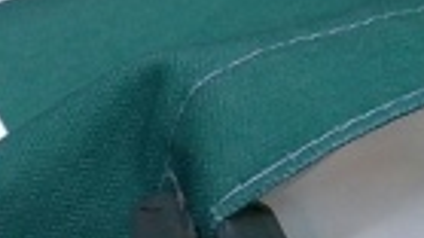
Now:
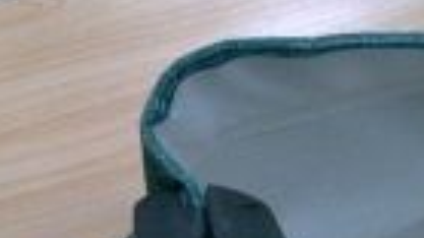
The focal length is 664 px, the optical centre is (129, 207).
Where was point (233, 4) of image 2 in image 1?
hidden
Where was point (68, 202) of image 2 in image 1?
out of view
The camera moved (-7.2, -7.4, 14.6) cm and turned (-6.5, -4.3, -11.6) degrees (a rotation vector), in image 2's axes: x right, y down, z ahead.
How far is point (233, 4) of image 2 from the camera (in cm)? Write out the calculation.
In image 1: hidden, so can't triangulate
Depth by eye ≈ 33.3 cm
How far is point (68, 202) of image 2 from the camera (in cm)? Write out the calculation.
In image 1: out of view, so can't triangulate
Depth by eye ≈ 24.9 cm
